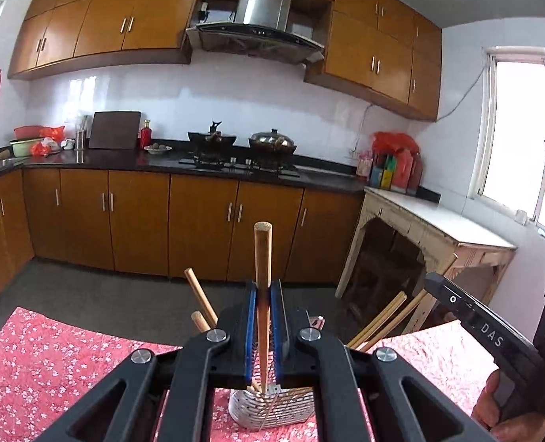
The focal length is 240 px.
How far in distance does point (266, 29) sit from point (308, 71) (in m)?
0.566

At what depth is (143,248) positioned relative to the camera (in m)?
1.325

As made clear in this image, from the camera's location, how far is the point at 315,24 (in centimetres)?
144.7

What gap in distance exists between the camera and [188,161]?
1361 millimetres

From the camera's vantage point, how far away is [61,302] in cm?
95.6

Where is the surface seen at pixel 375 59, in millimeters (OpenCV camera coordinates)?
(747, -1154, 1351)

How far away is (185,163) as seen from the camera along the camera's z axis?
4.273 feet

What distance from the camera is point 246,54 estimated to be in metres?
1.496

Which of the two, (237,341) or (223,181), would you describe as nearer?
(237,341)

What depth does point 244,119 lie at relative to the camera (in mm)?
1705

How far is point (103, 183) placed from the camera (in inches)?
44.35

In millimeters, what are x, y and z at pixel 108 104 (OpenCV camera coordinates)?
(-1261, -920, 1422)

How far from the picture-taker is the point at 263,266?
0.356 ft

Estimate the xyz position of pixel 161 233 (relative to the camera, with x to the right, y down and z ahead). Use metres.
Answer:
(-0.642, 0.071, 1.316)

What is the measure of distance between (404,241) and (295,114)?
126.0 cm

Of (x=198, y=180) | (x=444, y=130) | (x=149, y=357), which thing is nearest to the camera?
(x=149, y=357)

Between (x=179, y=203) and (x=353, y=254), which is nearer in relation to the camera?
(x=179, y=203)

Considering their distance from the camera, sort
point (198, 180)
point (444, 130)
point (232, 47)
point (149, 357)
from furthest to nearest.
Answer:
point (444, 130) > point (232, 47) > point (198, 180) > point (149, 357)

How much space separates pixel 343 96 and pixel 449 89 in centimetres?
97.1

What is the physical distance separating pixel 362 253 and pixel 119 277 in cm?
156.3

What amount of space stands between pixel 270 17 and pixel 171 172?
120.0 cm

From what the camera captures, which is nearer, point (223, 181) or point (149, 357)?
point (149, 357)

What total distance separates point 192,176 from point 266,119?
82.4 cm
